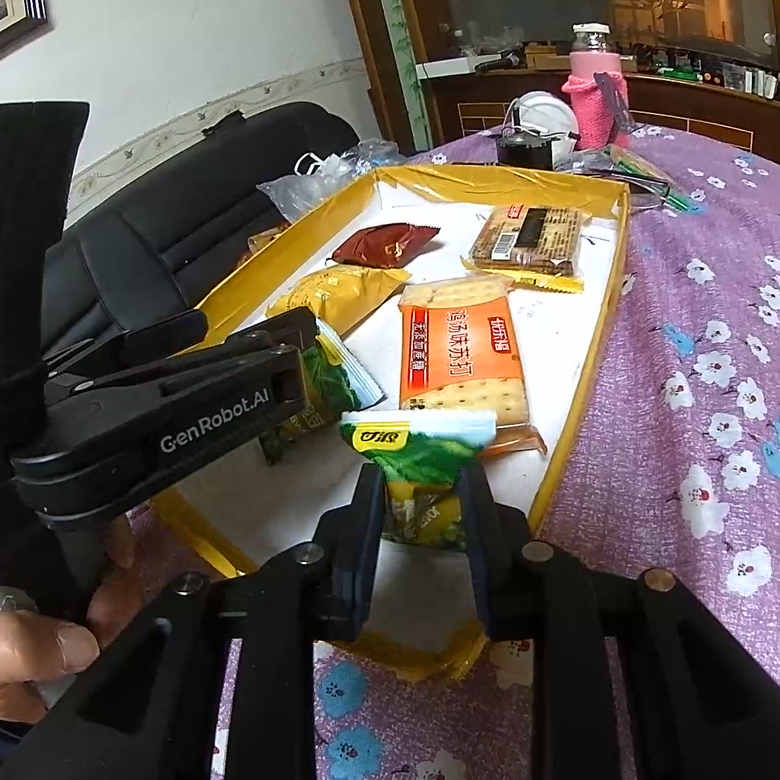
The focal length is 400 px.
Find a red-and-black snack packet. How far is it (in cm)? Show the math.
Pixel: (392, 245)
Edge pixels: (339, 246), (425, 246)
Size in pixels = 425 − 339 = 86 px
Real size ≈ 6.1 cm
Distance from the camera = focal length × real size / size in pixels = 400 × 6.1 / 86 = 28.4 cm
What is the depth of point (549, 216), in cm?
26.4
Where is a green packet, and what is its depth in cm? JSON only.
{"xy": [422, 449], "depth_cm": 11.6}
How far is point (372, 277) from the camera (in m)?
0.244
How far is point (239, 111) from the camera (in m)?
1.071
